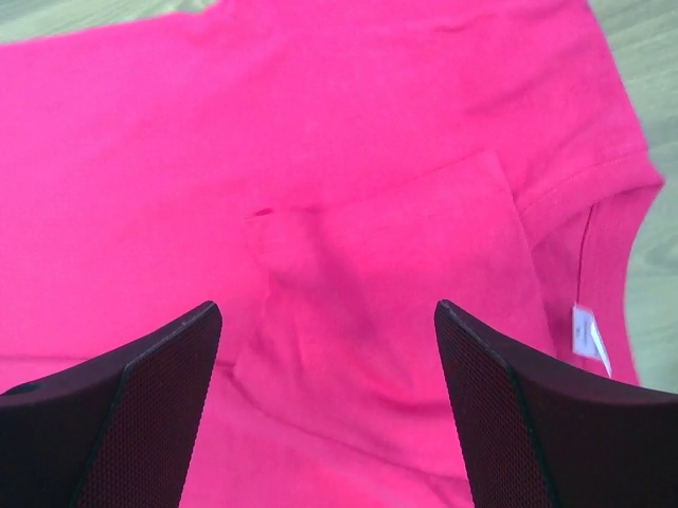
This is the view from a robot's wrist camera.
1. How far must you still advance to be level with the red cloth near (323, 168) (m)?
0.126 metres
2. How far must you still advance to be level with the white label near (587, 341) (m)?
0.027 metres
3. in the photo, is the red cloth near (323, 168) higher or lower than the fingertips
higher
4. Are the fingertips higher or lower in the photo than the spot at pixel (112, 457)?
higher
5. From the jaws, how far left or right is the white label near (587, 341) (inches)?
right 5.5 inches
